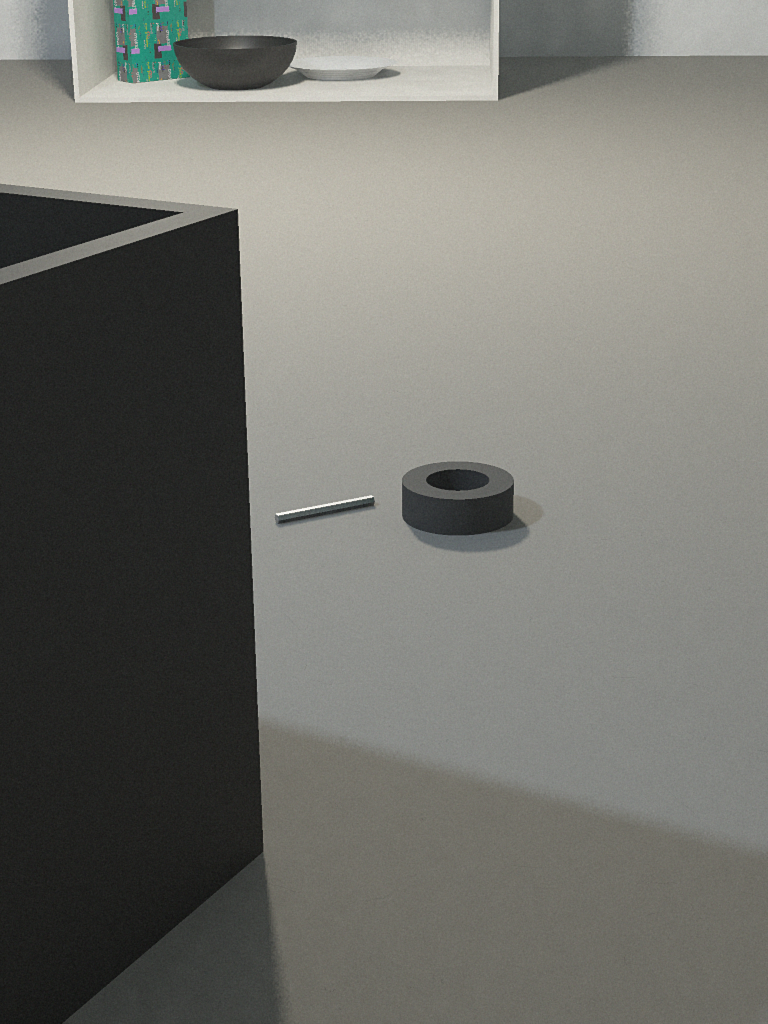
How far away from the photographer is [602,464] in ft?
3.21

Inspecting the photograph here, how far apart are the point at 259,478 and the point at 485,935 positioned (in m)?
0.44

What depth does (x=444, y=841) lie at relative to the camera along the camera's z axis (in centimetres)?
61.6

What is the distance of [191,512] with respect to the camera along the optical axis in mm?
539

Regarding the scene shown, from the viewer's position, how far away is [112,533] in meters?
0.51

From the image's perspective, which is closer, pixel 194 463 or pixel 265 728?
pixel 194 463

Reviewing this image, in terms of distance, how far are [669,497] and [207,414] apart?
44.1 centimetres

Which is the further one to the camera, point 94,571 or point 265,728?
point 265,728

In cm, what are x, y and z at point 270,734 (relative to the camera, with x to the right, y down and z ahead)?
(-4.4, 8.6, 69.1)

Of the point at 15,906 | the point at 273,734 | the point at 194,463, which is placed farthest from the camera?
the point at 273,734

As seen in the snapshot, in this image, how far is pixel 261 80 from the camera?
2340 millimetres

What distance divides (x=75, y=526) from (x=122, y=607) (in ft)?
0.12

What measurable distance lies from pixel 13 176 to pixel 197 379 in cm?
136.0

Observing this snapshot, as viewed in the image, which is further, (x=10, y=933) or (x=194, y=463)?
(x=194, y=463)

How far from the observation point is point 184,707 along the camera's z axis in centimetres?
55.3

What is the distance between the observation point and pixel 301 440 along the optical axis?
1022 millimetres

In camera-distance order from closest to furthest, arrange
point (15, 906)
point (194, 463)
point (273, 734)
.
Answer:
point (15, 906)
point (194, 463)
point (273, 734)

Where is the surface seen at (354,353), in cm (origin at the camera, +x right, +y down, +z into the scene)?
(-2.0, -10.5, 119.1)

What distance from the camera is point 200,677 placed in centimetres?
55.8

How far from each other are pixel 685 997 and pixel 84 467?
236mm

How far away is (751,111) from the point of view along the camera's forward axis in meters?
2.18

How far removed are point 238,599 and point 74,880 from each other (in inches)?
4.08

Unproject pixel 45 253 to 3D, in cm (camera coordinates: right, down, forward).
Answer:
(-10.6, -8.1, 56.1)
